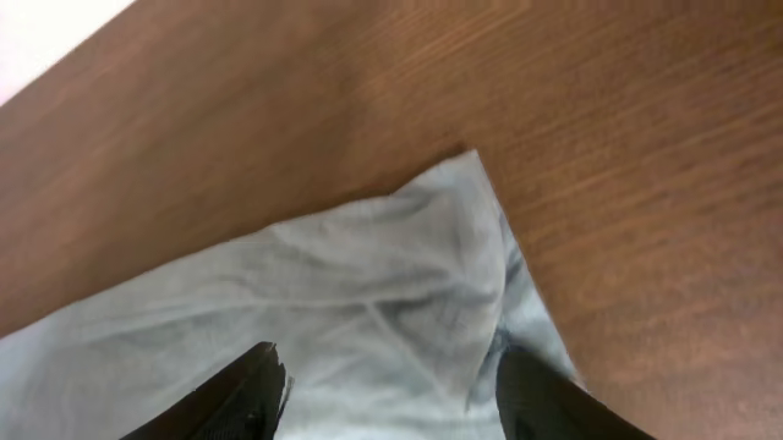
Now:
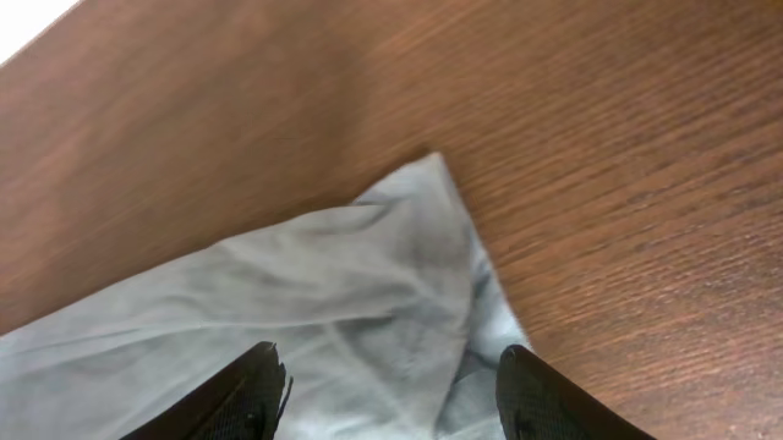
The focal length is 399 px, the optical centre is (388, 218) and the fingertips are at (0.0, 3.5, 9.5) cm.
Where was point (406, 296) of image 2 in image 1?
[444, 280]
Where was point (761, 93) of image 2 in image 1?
[780, 102]
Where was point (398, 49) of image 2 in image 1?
[438, 53]
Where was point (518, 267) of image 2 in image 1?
[547, 256]
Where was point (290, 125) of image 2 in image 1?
[336, 121]
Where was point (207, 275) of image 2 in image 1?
[256, 257]
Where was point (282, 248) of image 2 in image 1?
[327, 234]
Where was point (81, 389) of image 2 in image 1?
[130, 359]
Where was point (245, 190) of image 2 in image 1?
[293, 179]
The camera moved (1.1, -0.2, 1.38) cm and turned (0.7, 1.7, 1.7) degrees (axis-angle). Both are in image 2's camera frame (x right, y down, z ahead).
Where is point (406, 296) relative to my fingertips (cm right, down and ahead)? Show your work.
Match in image 1: (444, 280)
Lens distortion: small
Without the rotation = (444, 280) rotated by (-0.7, -1.7, -1.7) degrees = (434, 283)
Disparity in x = 434 - 406 = 28 px
Pixels from centre = 434 - 388 = 46 px
Depth = (focal length · move right - pixels from centre · move ahead) / disparity = (399 · 1.1 - 46 · 1.38) / 28 = (438.9 - 63.48) / 28 = 375.42 / 28 = 13.4 cm
Right of the camera = (x - centre x) · depth / focal length = (406 - 388) · 13.4 / 399 = 0.6 cm
Down from the camera = (y - centre y) · depth / focal length = (296 - 218) · 13.4 / 399 = 2.6 cm
From the fingertips = (right, down, depth) - fingertips = (0.6, 2.6, 13.4) - (0.0, 3.5, 9.5) = (0.6, -0.9, 3.9) cm
Between the fingers? no
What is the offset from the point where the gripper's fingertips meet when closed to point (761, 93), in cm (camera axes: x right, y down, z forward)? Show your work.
Match in image 1: (780, 102)
Lens distortion: small
Without the rotation = (780, 102) rotated by (-0.7, -1.7, -1.7) degrees = (753, 99)
Disparity in x = 753 - 761 = -8 px, too small to triangulate
Estimated depth ≈ 11.5 cm
Right of the camera ≈ 10.9 cm
Down from the camera ≈ -3.7 cm
From the fingertips = (right, down, depth) - fingertips = (10.9, -3.7, 11.5) - (0.0, 3.5, 9.5) = (10.9, -7.2, 2.0) cm
Between the fingers? no
